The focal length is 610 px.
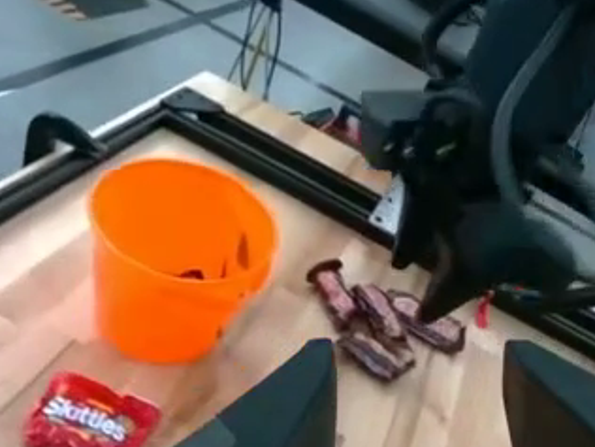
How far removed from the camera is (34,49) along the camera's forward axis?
250.2 centimetres

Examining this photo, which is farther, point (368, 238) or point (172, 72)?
point (172, 72)

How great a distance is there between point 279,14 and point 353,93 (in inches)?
76.41

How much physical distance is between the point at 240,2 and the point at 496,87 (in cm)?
354.0

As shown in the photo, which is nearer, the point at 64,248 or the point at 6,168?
the point at 64,248

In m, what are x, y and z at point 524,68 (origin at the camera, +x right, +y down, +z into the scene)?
(0.111, -0.075, 0.291)

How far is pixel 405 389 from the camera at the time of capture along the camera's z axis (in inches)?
22.52

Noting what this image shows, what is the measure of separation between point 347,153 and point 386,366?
1.285 ft

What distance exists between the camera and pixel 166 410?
481 millimetres

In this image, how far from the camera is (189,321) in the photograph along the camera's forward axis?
469 mm

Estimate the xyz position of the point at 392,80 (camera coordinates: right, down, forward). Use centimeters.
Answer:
(53.7, -79.1, 339.8)

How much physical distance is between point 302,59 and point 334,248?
2.661 metres

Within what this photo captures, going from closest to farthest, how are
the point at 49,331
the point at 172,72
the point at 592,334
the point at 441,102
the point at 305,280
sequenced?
the point at 441,102 → the point at 49,331 → the point at 305,280 → the point at 592,334 → the point at 172,72

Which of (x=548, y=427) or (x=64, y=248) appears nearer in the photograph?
(x=548, y=427)

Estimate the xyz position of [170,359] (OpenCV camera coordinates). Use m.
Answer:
(-0.103, 0.112, 0.509)

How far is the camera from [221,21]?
332.3 centimetres

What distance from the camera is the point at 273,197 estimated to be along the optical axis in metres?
0.747

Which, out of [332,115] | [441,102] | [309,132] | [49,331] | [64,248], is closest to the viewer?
[441,102]

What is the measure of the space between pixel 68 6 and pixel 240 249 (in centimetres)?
268.2

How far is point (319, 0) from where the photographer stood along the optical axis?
41.53 inches

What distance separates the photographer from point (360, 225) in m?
0.749

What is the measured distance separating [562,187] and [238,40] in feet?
8.222

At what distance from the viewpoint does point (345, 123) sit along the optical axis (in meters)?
1.902
